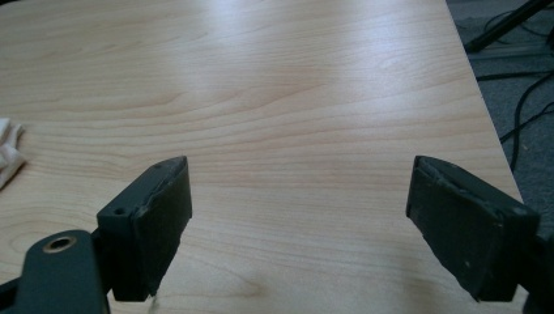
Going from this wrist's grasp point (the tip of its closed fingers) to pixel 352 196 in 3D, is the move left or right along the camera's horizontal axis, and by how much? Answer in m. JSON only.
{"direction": "right", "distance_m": 0.027}

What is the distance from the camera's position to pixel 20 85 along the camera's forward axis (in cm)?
30.3

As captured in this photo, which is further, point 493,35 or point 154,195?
point 493,35

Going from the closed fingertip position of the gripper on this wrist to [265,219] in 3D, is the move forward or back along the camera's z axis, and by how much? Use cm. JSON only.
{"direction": "forward", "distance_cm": 2.4}

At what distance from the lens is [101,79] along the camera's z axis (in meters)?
0.272

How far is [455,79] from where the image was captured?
0.556 feet

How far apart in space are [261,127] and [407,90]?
9.1cm

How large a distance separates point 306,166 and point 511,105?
1362 mm

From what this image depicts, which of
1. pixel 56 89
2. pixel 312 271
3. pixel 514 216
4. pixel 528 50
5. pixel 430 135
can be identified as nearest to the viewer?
pixel 514 216

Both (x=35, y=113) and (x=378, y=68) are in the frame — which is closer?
(x=378, y=68)

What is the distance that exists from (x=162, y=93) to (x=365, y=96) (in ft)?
0.516

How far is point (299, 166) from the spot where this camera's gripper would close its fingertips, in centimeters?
4.0

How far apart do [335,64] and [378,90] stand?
0.043 m

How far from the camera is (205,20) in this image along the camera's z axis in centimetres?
31.0

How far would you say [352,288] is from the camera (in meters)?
0.109

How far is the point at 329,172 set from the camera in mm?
146

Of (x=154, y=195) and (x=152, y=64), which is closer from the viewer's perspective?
(x=154, y=195)

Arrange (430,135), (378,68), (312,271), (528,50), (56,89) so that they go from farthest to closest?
(528,50) > (56,89) > (378,68) > (430,135) > (312,271)

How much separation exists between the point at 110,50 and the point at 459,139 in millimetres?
344

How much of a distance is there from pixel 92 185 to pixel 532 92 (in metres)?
1.534

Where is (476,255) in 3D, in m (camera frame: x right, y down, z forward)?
(0.047, 0.023, 0.067)

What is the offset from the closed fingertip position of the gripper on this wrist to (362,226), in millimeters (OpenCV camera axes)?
(29, 24, 11)

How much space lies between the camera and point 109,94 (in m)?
0.248

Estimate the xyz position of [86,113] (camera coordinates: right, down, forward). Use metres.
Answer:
(-0.159, -0.036, 0.236)

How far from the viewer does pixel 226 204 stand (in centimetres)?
14.6

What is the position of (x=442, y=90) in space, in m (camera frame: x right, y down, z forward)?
(0.097, -0.039, 0.166)

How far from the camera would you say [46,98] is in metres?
0.270
